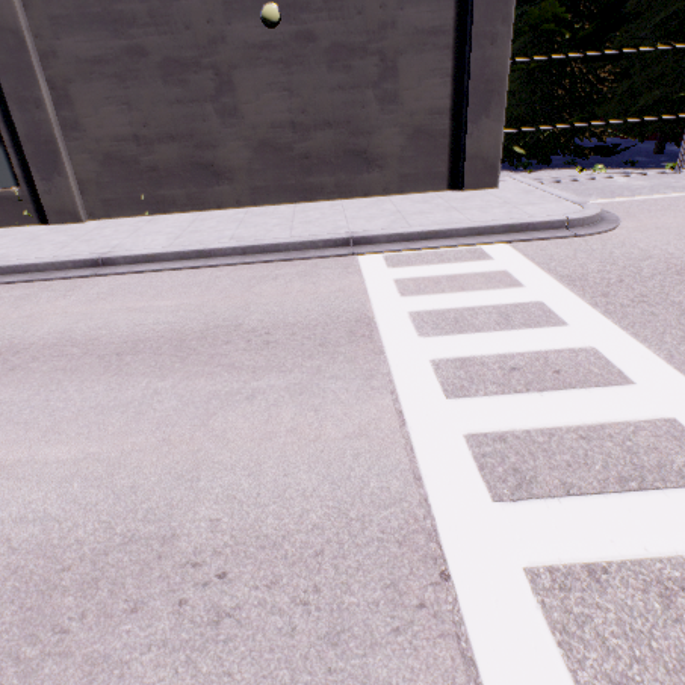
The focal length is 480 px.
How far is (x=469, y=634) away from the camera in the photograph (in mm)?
2685

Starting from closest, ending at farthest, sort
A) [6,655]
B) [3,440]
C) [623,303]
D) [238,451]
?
1. [6,655]
2. [238,451]
3. [3,440]
4. [623,303]

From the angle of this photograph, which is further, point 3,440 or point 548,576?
point 3,440

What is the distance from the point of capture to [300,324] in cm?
667

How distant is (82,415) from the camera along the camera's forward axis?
4.93 meters

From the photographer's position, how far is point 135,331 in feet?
22.3

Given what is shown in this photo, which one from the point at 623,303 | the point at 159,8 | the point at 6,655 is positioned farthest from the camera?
the point at 159,8

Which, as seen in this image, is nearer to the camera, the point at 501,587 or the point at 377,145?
the point at 501,587

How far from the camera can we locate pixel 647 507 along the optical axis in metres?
3.45

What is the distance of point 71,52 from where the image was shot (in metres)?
11.4

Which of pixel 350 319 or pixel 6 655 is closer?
pixel 6 655

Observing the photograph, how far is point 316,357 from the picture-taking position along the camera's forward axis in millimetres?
5763

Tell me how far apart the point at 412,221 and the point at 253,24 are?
5.97 meters

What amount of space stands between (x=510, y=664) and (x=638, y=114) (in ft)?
58.4

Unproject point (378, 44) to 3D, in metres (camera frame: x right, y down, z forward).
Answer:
(0.82, -6.97, 11.70)

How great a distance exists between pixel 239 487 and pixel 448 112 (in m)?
11.5

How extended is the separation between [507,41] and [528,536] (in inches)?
474

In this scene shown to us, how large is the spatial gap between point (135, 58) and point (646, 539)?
13382mm

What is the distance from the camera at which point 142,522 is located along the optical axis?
356 cm

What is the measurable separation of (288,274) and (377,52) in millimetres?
6678

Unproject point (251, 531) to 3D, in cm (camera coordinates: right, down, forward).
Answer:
(-66, 137, 343)

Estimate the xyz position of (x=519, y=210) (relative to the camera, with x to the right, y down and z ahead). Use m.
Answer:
(3.77, -2.80, 10.65)

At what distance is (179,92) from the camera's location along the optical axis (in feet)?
38.9
